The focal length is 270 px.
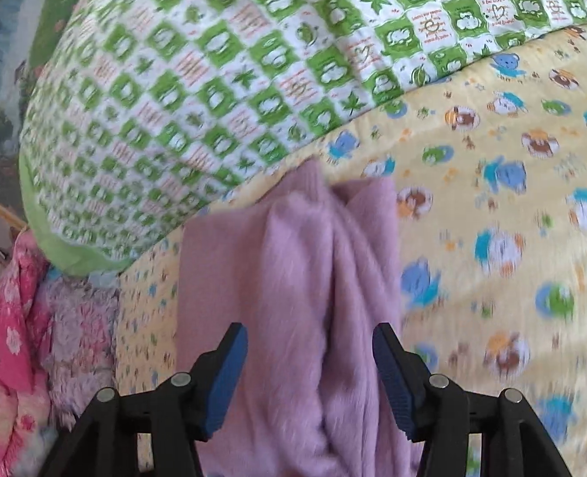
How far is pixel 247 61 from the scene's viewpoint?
0.231 metres

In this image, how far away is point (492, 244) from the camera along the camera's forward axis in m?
0.141

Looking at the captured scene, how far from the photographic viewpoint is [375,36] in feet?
0.621

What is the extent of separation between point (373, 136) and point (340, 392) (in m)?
0.227

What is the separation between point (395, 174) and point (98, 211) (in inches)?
19.46

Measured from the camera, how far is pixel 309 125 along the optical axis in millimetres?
293

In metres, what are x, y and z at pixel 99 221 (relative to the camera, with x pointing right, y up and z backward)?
(-0.385, 0.041, -0.436)

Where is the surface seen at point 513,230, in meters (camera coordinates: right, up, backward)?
(0.143, 0.009, -0.133)

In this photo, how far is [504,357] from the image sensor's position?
116 millimetres

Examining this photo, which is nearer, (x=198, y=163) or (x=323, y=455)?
(x=323, y=455)

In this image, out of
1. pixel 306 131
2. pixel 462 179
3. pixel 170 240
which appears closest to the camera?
pixel 462 179

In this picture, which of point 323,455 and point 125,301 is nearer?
point 323,455

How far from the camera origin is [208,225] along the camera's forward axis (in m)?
0.297

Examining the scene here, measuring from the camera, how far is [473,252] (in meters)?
0.150

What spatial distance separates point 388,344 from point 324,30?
261mm

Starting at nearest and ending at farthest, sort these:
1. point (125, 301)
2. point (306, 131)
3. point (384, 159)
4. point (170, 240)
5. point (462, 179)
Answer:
1. point (462, 179)
2. point (384, 159)
3. point (306, 131)
4. point (170, 240)
5. point (125, 301)

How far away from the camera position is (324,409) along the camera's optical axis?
137 mm

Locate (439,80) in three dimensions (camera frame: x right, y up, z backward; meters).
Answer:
(0.142, 0.163, -0.208)

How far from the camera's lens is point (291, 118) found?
0.286m

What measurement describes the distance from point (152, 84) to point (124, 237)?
0.357 m

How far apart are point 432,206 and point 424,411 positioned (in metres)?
0.157

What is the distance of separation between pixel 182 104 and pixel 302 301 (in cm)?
25.7

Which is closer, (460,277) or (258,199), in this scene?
(460,277)
